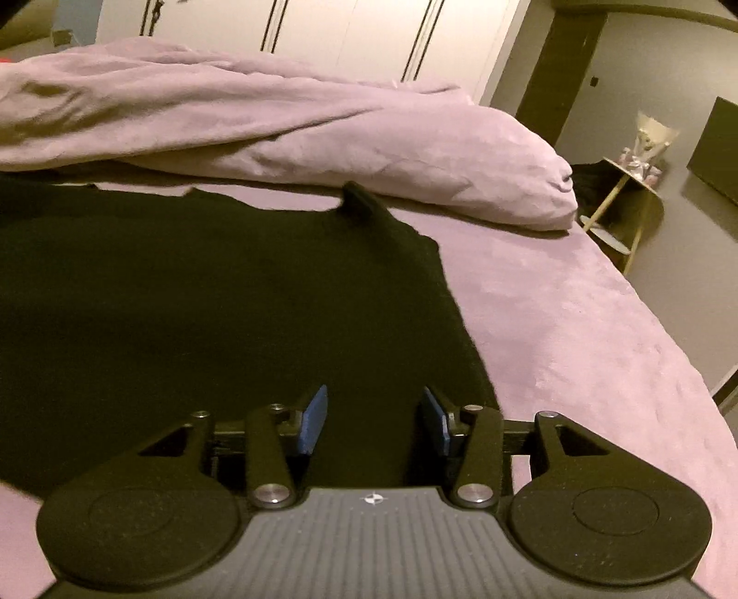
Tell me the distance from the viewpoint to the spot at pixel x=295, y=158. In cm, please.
37 centimeters

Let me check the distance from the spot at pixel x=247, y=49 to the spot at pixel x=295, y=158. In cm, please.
160 centimeters

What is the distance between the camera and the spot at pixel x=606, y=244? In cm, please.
164 centimeters

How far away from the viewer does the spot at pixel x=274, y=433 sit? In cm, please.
8 centimeters

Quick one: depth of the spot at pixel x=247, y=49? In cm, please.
129 centimeters

